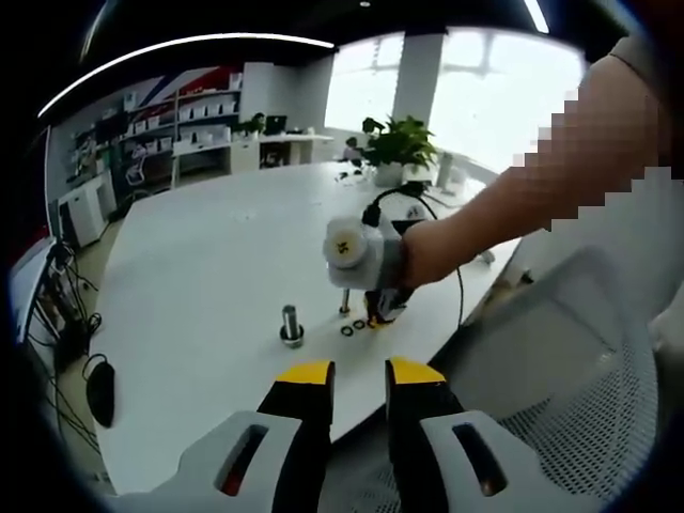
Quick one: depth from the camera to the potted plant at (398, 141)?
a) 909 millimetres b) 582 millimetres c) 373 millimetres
a
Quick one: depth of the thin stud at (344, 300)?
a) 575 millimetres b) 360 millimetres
b
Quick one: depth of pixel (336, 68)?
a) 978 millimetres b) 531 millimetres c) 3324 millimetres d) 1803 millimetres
c
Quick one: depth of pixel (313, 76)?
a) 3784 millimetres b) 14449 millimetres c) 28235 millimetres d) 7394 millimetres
a
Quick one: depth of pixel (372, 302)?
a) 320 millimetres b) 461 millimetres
a
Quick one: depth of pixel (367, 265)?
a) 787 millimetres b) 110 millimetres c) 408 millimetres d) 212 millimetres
d
